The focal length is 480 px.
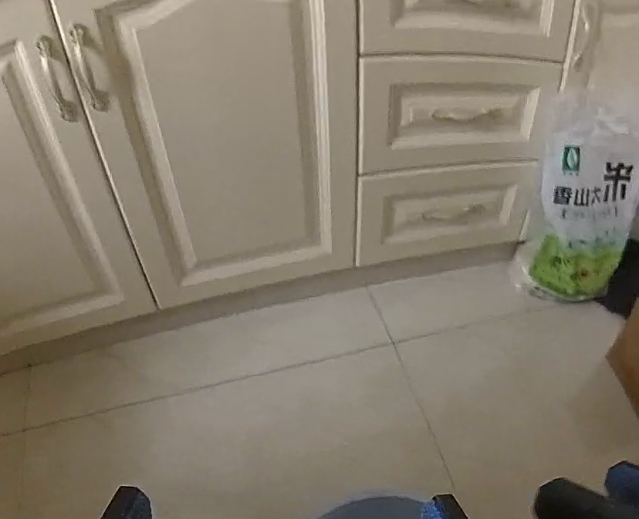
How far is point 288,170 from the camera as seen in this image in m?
0.825

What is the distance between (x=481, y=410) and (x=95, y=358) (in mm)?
808

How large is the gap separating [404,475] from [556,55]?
813mm

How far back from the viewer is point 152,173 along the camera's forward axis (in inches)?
29.62

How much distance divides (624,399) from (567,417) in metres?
0.172

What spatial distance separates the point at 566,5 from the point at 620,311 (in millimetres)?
740

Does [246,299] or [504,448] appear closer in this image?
[504,448]

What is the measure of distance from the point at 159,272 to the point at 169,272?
0.020 m

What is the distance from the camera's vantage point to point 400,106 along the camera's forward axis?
788 millimetres

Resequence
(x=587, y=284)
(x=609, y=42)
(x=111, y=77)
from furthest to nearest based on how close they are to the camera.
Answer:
(x=587, y=284) → (x=609, y=42) → (x=111, y=77)

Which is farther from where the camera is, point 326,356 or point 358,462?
point 326,356

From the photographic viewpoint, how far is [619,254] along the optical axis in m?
0.956

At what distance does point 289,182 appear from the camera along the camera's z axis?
0.839 m

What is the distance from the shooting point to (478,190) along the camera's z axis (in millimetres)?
950

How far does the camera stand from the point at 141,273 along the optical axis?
2.883 feet

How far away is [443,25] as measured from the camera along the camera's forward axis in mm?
697

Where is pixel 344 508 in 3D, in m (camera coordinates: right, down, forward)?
(0.033, 0.285, 0.508)

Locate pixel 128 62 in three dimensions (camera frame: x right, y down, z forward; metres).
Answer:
(-0.260, -0.296, 0.619)

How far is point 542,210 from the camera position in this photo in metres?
0.939

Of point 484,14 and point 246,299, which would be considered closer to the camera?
point 484,14

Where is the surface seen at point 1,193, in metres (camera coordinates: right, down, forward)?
(-0.514, -0.139, 0.675)

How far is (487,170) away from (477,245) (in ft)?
0.683

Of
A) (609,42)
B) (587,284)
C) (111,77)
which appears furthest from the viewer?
(587,284)
